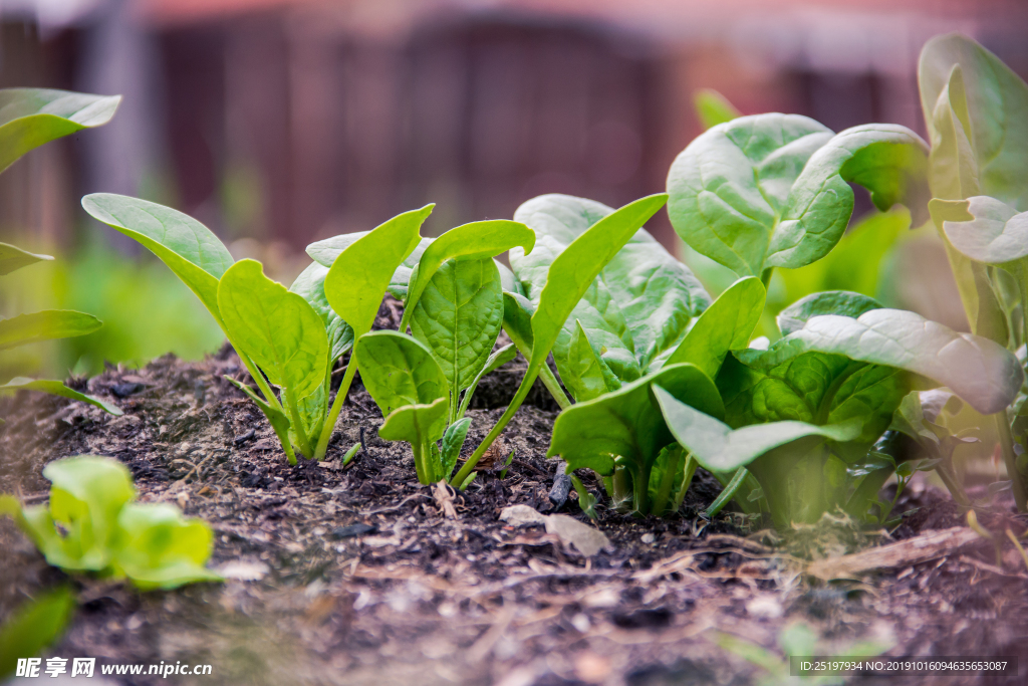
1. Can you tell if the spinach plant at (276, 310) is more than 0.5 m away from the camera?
No.
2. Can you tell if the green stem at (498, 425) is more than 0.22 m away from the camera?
Yes.
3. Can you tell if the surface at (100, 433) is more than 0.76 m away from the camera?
No.
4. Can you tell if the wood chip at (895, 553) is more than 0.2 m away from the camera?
Yes.
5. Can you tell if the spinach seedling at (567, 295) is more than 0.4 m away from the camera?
No.
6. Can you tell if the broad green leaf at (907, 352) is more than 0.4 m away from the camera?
No.
